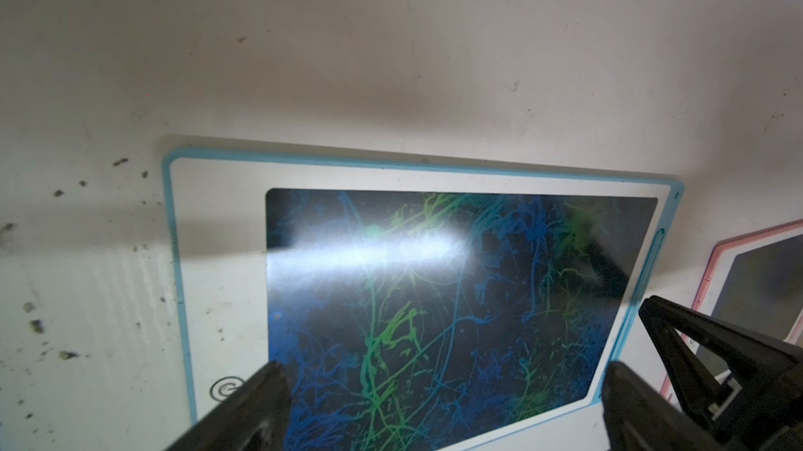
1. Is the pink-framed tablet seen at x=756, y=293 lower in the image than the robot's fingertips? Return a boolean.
false
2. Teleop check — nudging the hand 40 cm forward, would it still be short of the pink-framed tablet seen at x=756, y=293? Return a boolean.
false
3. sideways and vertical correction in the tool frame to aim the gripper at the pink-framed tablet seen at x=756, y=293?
right by 34.2 cm / down by 15.7 cm
